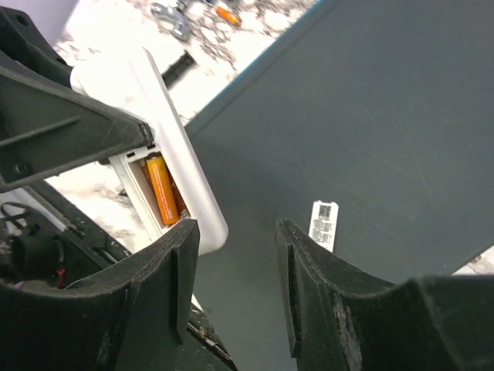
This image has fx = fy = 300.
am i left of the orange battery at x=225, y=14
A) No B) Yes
A
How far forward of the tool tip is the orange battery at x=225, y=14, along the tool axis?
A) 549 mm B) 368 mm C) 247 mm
B
